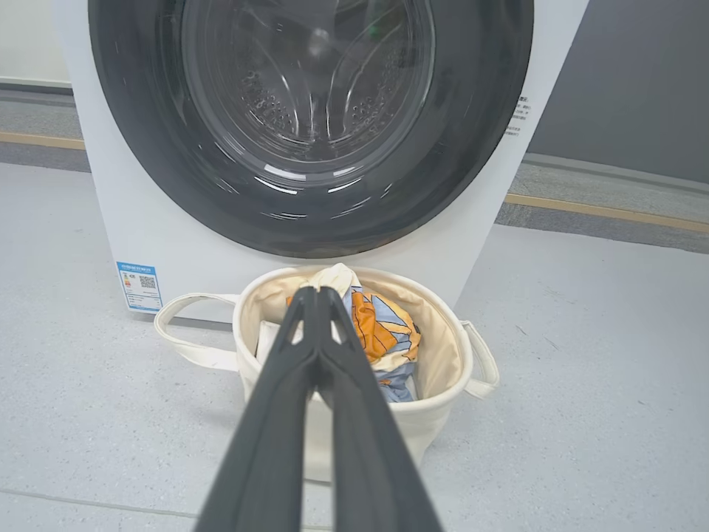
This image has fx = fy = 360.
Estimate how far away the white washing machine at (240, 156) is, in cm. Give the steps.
True span ≈ 64.3 cm
Endpoints: (88, 156), (522, 156)
Span in the image = 522 − 88 = 434 px
Distance from the camera = focal length × true span / span in the image = 360 × 64.3 / 434 = 53.3 cm
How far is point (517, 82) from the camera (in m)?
0.42
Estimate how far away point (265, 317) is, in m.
0.62
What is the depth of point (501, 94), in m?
0.43
